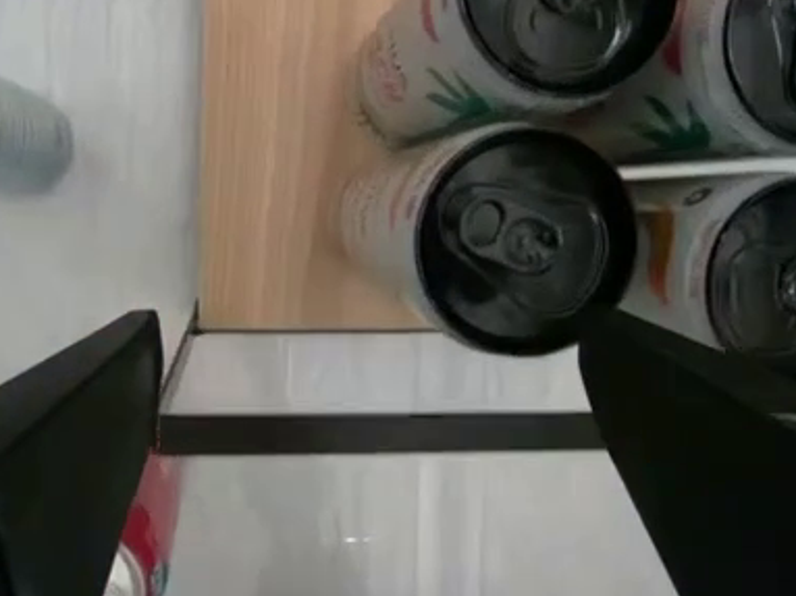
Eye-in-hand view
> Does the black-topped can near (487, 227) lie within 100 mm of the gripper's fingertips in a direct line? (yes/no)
yes
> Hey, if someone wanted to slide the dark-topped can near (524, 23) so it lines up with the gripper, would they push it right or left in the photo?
left
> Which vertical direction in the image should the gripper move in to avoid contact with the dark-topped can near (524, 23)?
down
